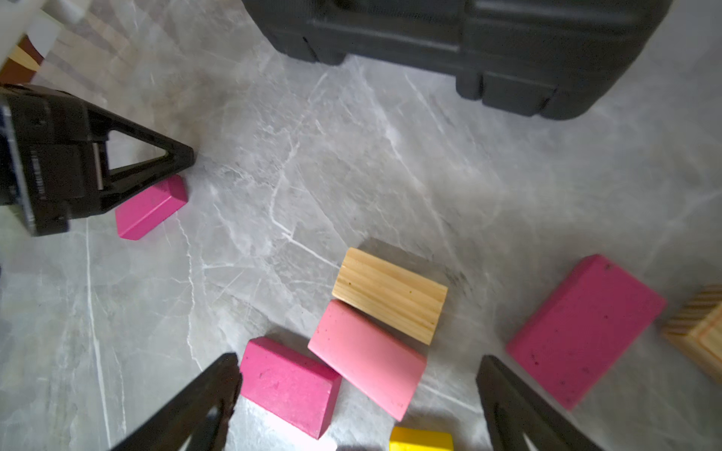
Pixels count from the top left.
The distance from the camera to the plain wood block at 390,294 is 14.1 centimetres.
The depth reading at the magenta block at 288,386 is 14.7 centimetres.
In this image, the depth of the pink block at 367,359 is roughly 13.8 centimetres.
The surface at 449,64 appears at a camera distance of 13.9 centimetres.
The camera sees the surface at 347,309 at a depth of 14.8 centimetres.
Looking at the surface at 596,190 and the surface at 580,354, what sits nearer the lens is the surface at 580,354.
